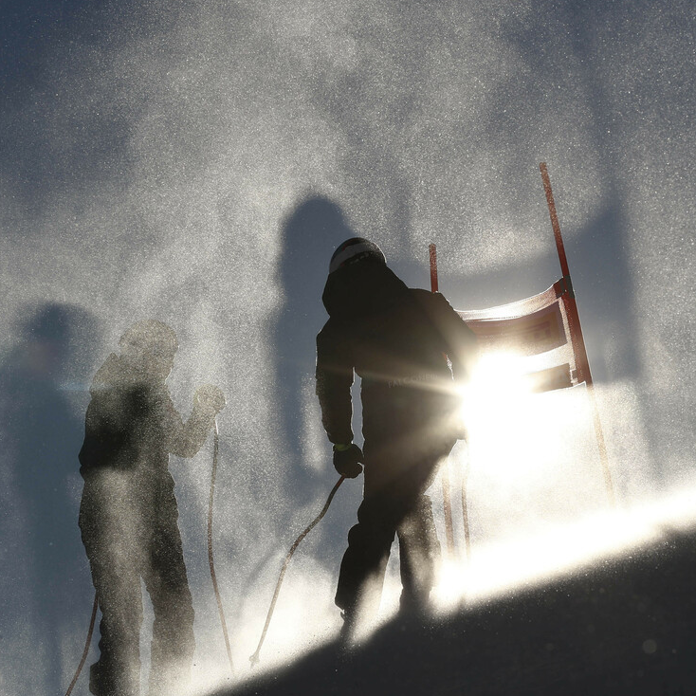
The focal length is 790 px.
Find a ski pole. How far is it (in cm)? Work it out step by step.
Pixel: (210, 546)
Opposite edges: (213, 421), (231, 676)
Span in the image = √((231 - 213)² + (676 - 421)²) = 256 px
Real span ≈ 124.0 cm
Distance = focal length · real span / span in the image = 790 · 124.0 / 256 = 382.7 cm
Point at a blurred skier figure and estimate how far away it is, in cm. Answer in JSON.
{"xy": [138, 516], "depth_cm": 311.6}
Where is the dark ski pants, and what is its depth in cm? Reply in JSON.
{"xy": [121, 582], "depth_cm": 305.8}
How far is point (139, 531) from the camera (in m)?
3.101
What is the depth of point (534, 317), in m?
5.783
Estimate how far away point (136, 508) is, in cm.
312.6
